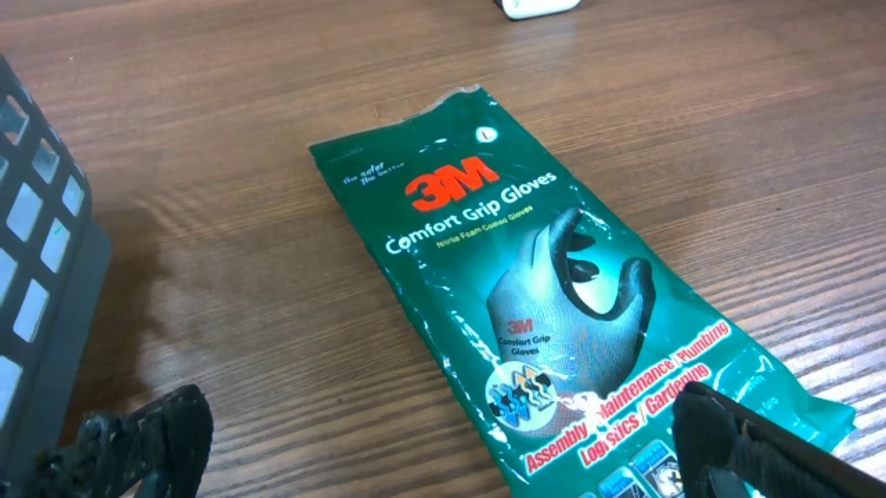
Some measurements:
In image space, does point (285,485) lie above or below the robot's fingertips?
Below.
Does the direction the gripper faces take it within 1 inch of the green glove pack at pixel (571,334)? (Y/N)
N.
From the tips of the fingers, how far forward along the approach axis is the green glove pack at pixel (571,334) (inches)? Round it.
4 inches.
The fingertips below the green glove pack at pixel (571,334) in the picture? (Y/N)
Y.
